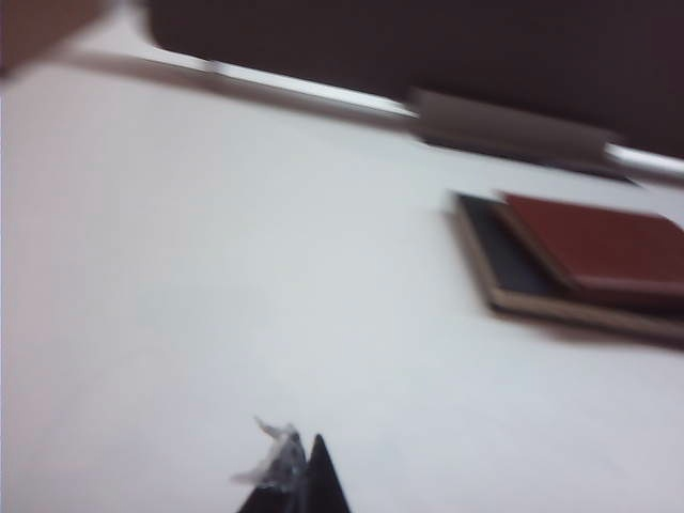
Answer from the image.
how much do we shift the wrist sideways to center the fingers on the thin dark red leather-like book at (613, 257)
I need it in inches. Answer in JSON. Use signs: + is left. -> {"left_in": -9.4}
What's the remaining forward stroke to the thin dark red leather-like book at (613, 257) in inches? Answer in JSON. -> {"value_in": 12.4}
